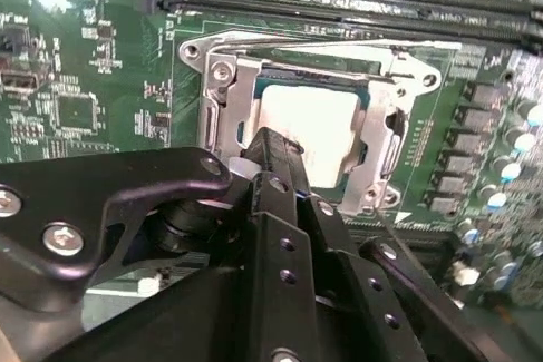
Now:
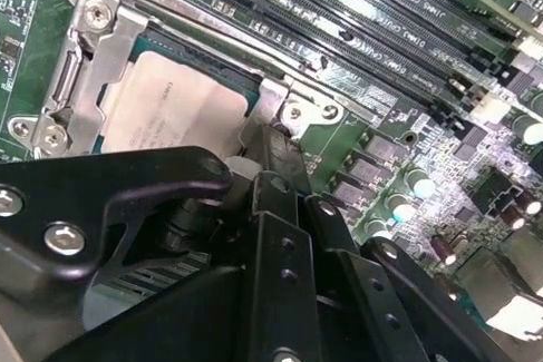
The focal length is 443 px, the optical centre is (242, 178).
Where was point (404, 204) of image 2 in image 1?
[522, 134]
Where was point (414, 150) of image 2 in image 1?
[516, 85]
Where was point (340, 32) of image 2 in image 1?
[419, 12]
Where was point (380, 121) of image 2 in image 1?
[477, 72]
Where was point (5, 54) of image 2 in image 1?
[158, 126]
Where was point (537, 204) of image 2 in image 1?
out of view
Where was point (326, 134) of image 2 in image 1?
[431, 99]
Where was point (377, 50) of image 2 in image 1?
[455, 14]
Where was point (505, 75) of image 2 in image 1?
out of view
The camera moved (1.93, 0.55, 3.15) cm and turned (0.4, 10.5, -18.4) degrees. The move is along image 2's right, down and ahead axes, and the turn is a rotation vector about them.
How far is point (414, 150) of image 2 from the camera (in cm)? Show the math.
Same point in image 1: (516, 85)
Lens distortion: small
Corrected for the turn = (516, 85) rotated by (-0.4, -10.5, 18.4) degrees = (428, 167)
Disparity in y = 167 - 150 = 17 px
Pixels from centre = 167 - 178 = -11 px
Depth = (focal length × move down - pixels from centre × move ahead) / disparity = (443 × 0.55 - (-11) × 3.15) / 17 = (243.65 - (-34.65)) / 17 = 278.3 / 17 = 16.4 cm
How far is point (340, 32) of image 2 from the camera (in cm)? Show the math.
Same point in image 1: (419, 12)
Lens distortion: small
Corrected for the turn = (419, 12) rotated by (-0.4, -10.5, 18.4) degrees = (370, 73)
Disparity in y = 73 - 32 = 41 px
Pixels from centre = 73 - 178 = -105 px
Depth = (focal length × move down - pixels from centre × move ahead) / disparity = (443 × 0.55 - (-105) × 3.15) / 41 = (243.65 - (-330.75)) / 41 = 574.4 / 41 = 14.0 cm
